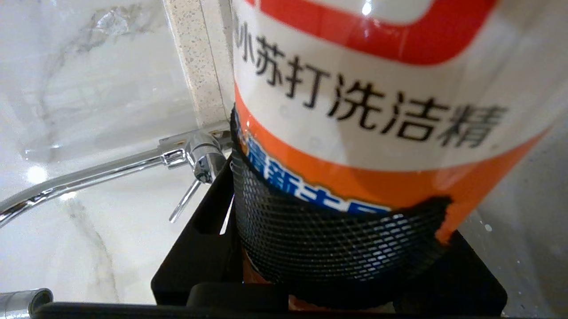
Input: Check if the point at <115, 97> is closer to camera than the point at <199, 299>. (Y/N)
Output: N
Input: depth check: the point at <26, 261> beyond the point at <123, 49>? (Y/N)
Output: Y
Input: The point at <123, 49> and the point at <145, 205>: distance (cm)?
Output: 24.8
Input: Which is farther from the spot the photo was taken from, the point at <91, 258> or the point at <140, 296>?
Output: point at <140, 296>
